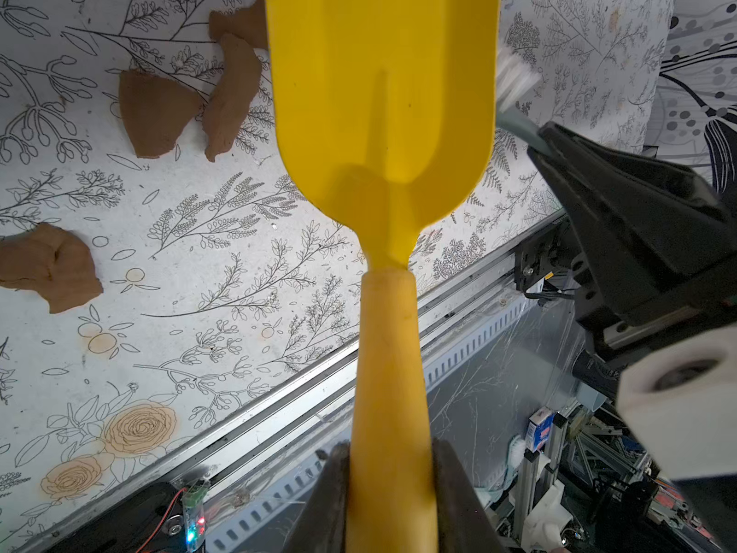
Prompt: Of point (183, 69) and point (718, 510), which sits deeper in the scene?
Response: Point (183, 69)

Prompt: Of the yellow trowel at (385, 119) and point (30, 473), which sits deeper in the scene?
Response: Point (30, 473)

Prompt: Of point (536, 354) and point (129, 438), which sits deeper in the scene?
Response: Point (536, 354)

Prompt: Of point (209, 93) and point (316, 453), which sits deeper in the scene?
Response: Point (316, 453)

